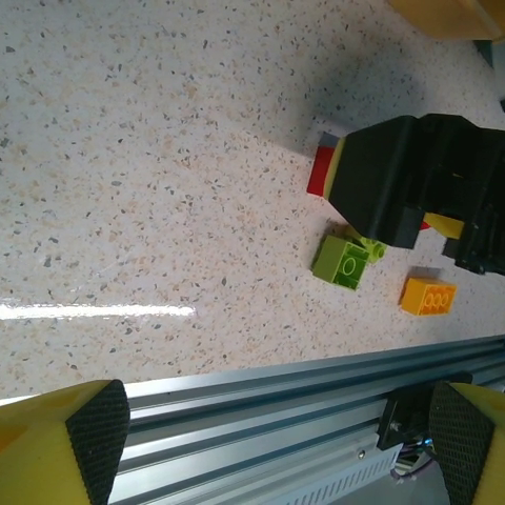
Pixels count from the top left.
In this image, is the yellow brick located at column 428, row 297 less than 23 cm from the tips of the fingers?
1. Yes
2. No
2
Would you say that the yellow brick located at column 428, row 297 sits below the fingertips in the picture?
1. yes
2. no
2
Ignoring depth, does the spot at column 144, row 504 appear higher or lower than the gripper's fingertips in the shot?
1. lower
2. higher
1
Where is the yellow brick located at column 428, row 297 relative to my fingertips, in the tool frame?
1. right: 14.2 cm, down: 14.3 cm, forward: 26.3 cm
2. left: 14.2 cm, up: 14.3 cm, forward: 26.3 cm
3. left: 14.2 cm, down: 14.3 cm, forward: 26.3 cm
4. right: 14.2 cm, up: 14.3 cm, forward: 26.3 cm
1
